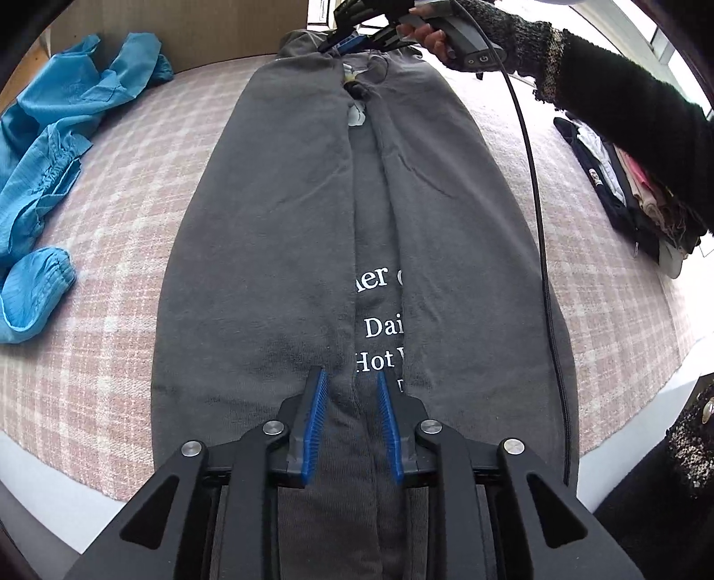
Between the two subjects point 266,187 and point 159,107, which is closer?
point 266,187

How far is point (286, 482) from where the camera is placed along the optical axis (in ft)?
0.202

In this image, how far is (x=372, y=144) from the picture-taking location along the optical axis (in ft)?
0.591

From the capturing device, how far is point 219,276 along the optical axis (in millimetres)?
128

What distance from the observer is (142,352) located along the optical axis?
0.117 meters

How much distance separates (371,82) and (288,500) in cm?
32.6

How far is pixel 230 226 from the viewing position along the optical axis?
0.456 ft

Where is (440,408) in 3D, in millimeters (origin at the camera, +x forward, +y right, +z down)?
(115, 40, 50)

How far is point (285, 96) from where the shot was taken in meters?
0.193

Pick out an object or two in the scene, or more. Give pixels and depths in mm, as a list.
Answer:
- plaid worktop [134, 250]: 138 mm

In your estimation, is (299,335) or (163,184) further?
(163,184)

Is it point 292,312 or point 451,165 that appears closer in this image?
point 292,312

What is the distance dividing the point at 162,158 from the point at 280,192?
5.36 inches

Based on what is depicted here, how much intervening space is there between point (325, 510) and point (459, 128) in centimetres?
28.1

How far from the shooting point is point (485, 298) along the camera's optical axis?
0.139 metres

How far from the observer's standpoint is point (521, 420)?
0.117m

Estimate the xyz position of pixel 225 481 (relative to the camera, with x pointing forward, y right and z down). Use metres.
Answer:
(0.060, -0.037, 0.052)

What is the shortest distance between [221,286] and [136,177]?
15.6 cm
